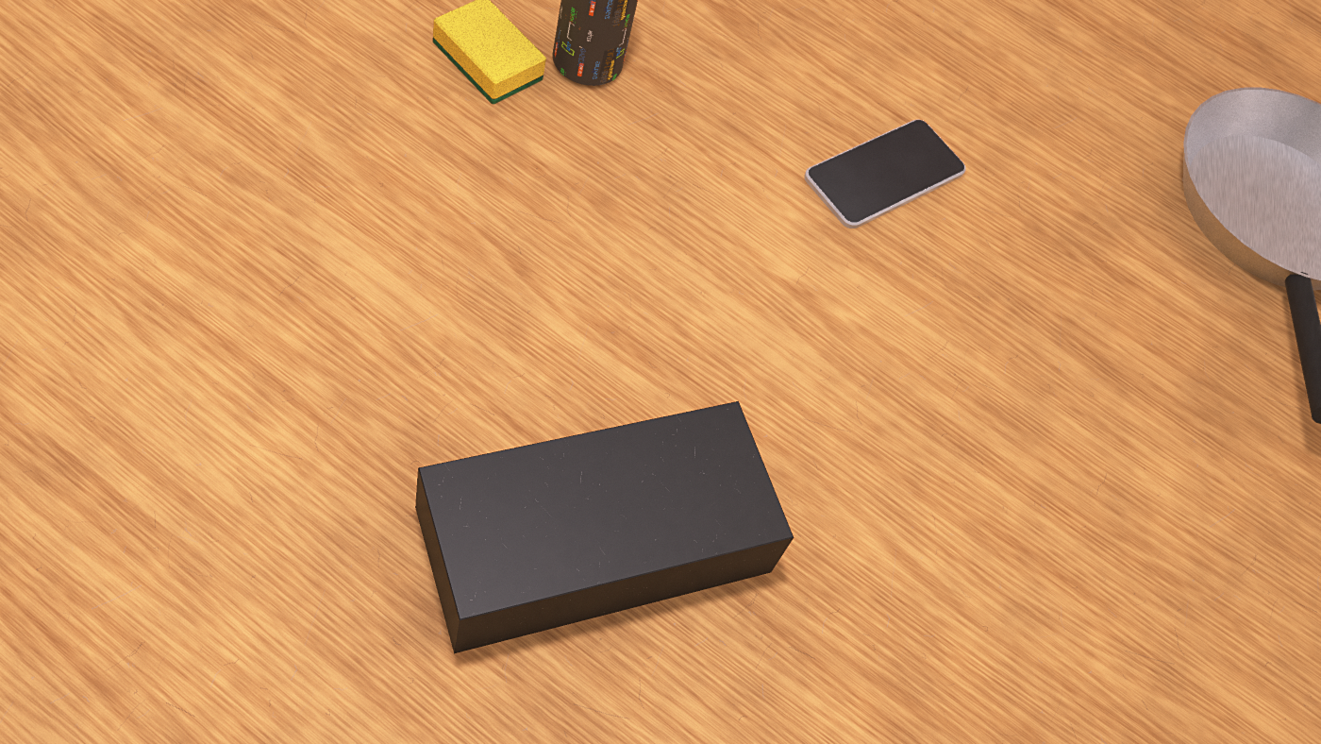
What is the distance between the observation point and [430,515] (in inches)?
35.35

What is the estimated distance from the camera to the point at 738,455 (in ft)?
3.170

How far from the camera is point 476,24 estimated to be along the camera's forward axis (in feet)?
3.908

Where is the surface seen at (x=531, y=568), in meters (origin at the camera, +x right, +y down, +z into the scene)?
(-0.087, 0.133, 0.890)

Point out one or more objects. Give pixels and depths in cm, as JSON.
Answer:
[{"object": "phone", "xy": [884, 173], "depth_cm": 121.9}]

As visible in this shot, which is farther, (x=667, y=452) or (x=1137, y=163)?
(x=1137, y=163)

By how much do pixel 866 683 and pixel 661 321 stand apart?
0.335m

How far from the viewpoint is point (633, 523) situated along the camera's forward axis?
0.922 m

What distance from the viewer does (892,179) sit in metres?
1.216

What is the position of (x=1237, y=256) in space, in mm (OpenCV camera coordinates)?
(541, -108, 1237)

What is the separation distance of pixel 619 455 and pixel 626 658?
14.4 centimetres

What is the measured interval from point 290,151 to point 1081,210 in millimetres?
727

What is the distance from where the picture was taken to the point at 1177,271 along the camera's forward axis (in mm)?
1234

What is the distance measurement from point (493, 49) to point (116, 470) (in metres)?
0.492

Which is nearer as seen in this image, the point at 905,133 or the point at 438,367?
the point at 438,367

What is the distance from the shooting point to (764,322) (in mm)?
1115

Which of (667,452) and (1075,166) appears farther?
(1075,166)

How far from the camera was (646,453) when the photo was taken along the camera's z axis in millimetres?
953
